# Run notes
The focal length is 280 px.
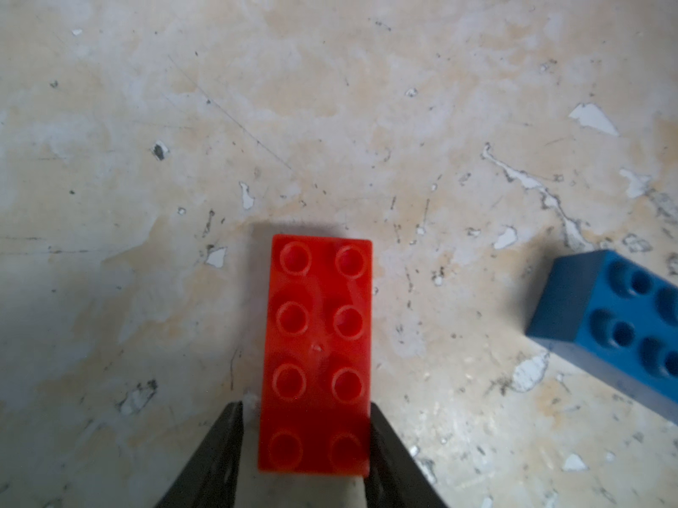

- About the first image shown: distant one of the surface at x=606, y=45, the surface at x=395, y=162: surface at x=606, y=45
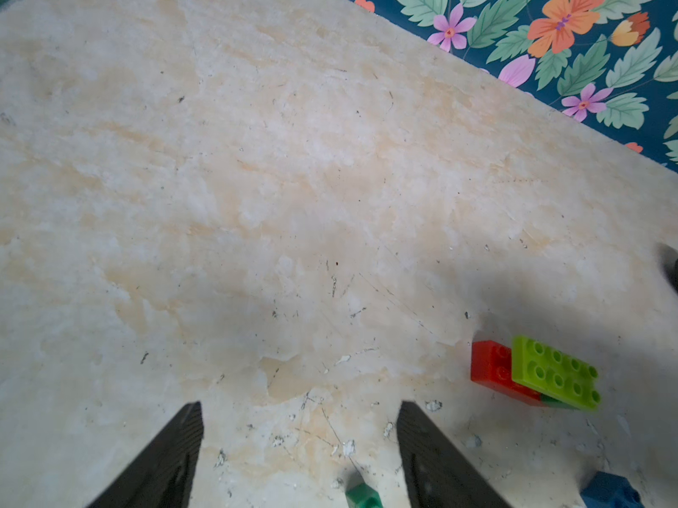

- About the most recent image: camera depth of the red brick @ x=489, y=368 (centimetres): 24.6
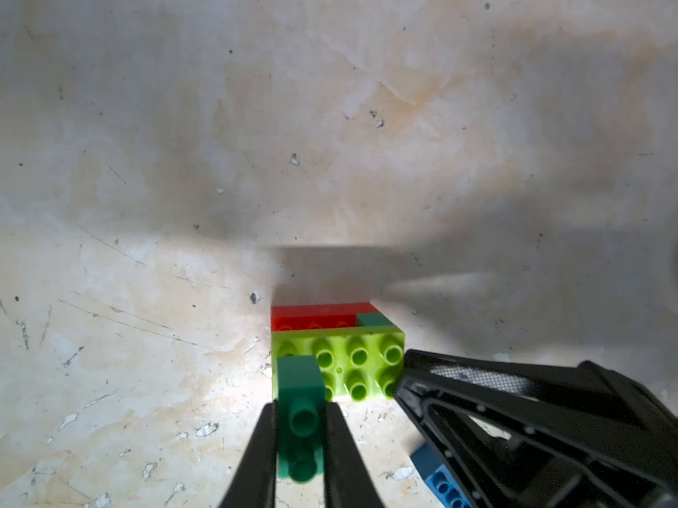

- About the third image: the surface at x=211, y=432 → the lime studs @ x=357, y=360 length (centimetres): 11.4
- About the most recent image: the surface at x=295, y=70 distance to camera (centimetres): 16.1
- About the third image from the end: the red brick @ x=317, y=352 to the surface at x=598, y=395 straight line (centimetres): 10.6
